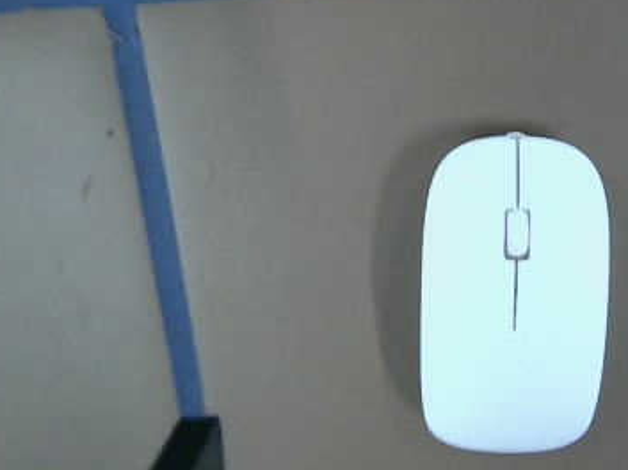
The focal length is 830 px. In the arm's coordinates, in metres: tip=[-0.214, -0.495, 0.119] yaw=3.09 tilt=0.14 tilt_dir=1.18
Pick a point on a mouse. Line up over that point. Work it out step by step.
Mouse: pixel (515, 294)
Spot straight below the gripper: (461, 246)
Error right in the image ≈ 0.016 m
Error up in the image ≈ -0.016 m
Image right, in the arm's axes = (cos(yaw), sin(yaw)) = (cos(3.09), sin(3.09)) = (-0.999, 0.052)
Image up, in the arm's axes = (-sin(yaw), cos(yaw)) = (-0.052, -0.999)
Move = error right × image right + error up × image up = 0.016 × (-0.999, 0.052) + (-0.016) × (-0.052, -0.999) = (-0.015, 0.017) m
Goal = tip + move = (-0.214, -0.495) + (-0.015, 0.017) = (-0.229, -0.478) m
Distance to move = √((-0.015)² + 0.017²) = 0.023 m
Lined up already (within 0.02 m)? 0.023 ≥ 0.02, so no
